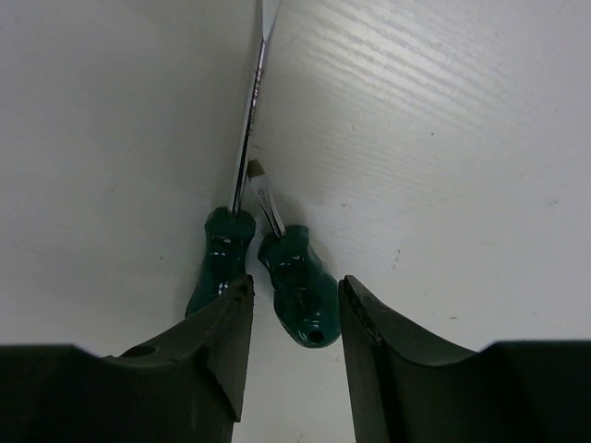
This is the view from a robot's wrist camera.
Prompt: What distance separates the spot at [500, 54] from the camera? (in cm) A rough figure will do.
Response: around 14 cm

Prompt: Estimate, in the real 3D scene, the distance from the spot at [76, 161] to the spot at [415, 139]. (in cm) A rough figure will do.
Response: around 15 cm

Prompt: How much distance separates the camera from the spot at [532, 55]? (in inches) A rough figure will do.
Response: around 6 in

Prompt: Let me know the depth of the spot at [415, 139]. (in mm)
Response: around 159 mm

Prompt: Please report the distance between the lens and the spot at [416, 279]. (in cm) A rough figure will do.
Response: around 20 cm

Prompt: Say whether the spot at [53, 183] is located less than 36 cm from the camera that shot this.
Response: yes

